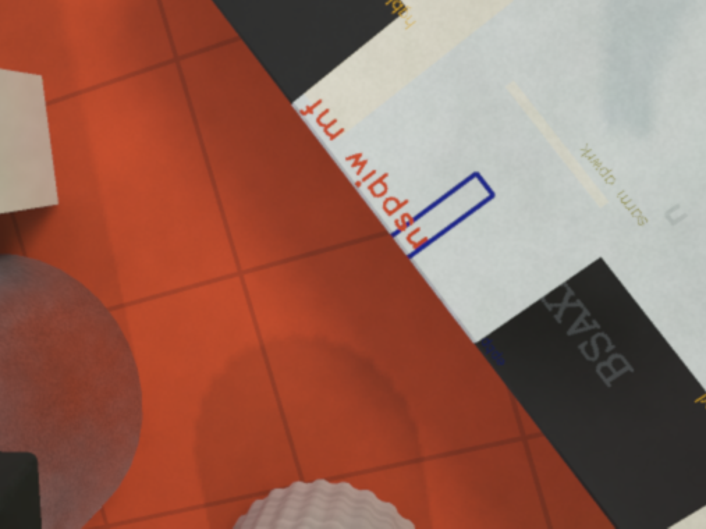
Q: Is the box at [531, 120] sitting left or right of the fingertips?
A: right
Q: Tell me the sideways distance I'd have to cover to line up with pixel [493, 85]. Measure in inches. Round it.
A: 1 inch right
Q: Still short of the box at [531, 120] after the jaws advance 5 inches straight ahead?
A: no
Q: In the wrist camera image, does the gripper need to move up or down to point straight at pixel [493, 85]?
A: up
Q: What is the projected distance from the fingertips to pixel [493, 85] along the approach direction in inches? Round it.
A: 2 inches
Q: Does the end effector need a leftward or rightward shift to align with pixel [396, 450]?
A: right
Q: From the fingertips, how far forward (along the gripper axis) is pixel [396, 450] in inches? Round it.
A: 3 inches
